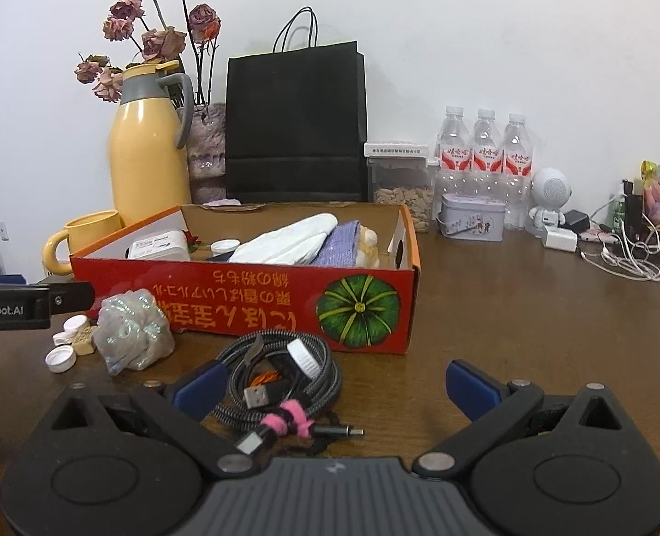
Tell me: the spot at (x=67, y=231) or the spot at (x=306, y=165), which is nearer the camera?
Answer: spot at (x=67, y=231)
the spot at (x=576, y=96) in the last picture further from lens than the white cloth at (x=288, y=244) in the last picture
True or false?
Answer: True
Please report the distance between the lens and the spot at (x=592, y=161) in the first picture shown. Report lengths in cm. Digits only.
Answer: 54
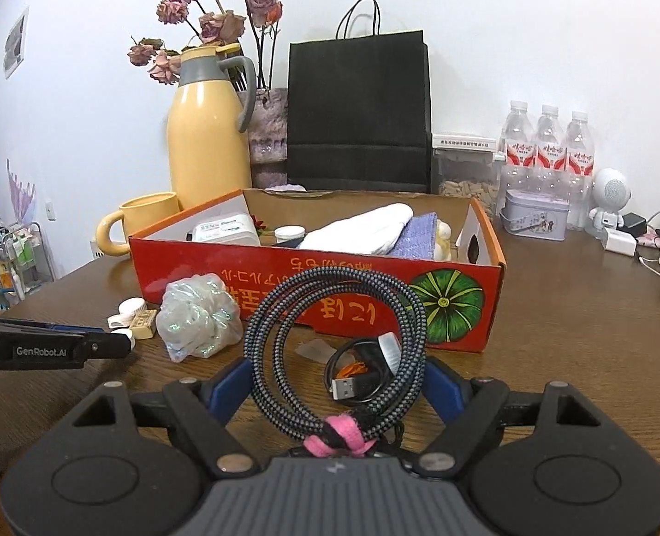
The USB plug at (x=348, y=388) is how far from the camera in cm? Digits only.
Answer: 18
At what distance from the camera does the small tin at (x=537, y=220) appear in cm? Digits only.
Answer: 47
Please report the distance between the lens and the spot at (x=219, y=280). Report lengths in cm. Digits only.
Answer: 25
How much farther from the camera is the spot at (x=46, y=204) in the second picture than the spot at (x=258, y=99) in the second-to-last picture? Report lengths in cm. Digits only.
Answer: 65
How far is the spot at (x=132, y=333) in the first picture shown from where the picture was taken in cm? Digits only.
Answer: 21
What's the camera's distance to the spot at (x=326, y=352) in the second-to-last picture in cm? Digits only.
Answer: 21
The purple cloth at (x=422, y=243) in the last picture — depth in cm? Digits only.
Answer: 28
